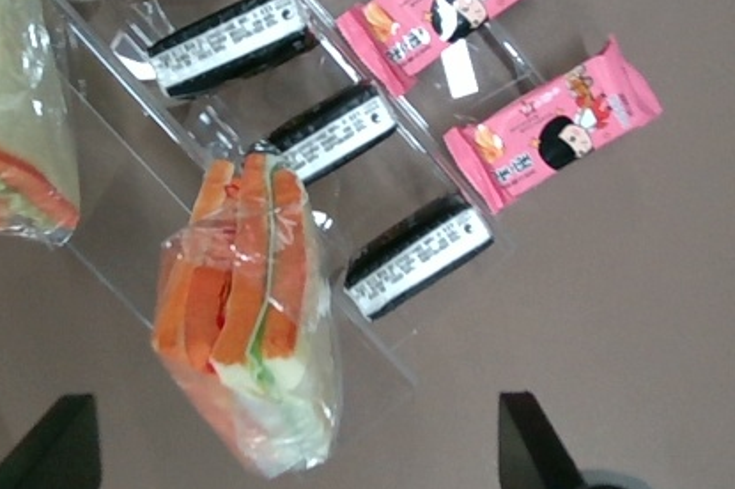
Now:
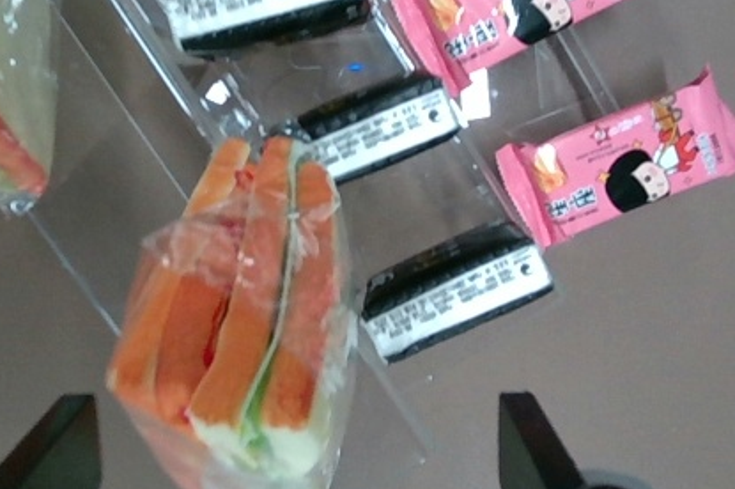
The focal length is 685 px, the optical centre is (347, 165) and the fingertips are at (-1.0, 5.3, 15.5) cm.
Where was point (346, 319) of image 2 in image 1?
[319, 286]
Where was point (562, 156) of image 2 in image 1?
[498, 131]
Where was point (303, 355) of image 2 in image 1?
[288, 311]
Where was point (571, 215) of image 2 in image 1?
[513, 178]
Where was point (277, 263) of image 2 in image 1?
[262, 250]
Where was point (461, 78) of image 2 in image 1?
[404, 79]
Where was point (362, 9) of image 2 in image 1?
[306, 41]
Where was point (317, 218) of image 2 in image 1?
[291, 213]
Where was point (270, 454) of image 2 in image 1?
[273, 382]
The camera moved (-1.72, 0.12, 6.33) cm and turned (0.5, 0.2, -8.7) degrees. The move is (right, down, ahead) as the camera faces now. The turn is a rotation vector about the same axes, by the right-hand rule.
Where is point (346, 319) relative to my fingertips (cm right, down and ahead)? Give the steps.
In image 1: (319, 286)
Lens distortion: small
With the camera's turn undone = (319, 286) rotated by (-0.5, -0.2, 8.7) degrees = (298, 286)
Disparity in x = 298 - 346 = -48 px
Pixels from centre = 298 - 347 = -49 px
Depth = (focal length × move right - pixels from centre × move ahead) / disparity = (685 × (-1.72) - (-49) × 6.33) / (-48) = (-1178.2 - (-310.17)) / (-48) = -868.03 / (-48) = 18.1 cm
Right of the camera = (x - centre x) × depth / focal length = (346 - 347) × 18.1 / 685 = 0.0 cm
Down from the camera = (y - centre y) × depth / focal length = (319 - 165) × 18.1 / 685 = 4.1 cm
Offset = (right, down, depth) - fingertips = (0.0, 4.1, 18.1) - (-1.0, 5.3, 15.5) = (1.0, -1.2, 2.6) cm
Between the fingers? no
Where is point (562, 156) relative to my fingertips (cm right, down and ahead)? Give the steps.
In image 1: (498, 131)
Lens distortion: small
With the camera's turn undone = (498, 131) rotated by (-0.5, -0.2, 8.7) degrees = (498, 160)
Disparity in x = 498 - 562 = -64 px
Pixels from centre = 498 - 347 = 151 px
Depth = (focal length × move right - pixels from centre × move ahead) / disparity = (685 × (-1.72) - 151 × 6.33) / (-64) = (-1178.2 - 955.83) / (-64) = -2134.03 / (-64) = 33.3 cm
Right of the camera = (x - centre x) × depth / focal length = (562 - 347) × 33.3 / 685 = 10.5 cm
Down from the camera = (y - centre y) × depth / focal length = (156 - 165) × 33.3 / 685 = -0.4 cm
Offset = (right, down, depth) - fingertips = (10.5, -0.4, 33.3) - (-1.0, 5.3, 15.5) = (11.5, -5.7, 17.8) cm
Between the fingers? no
